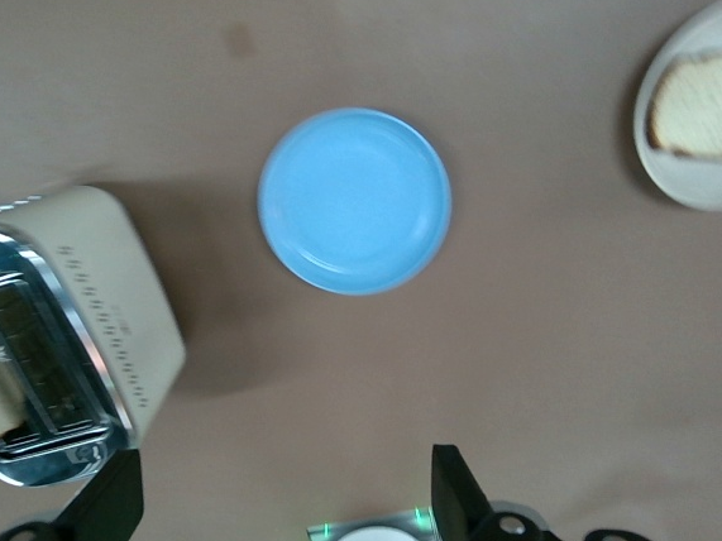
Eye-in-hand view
Q: After mirroring the image top-to-bottom, is the toaster on the left or right side? Return JSON.
A: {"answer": "left"}
Q: For someone behind the camera facing the same way, is the toaster on their left-hand side? Return JSON.
A: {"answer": "yes"}
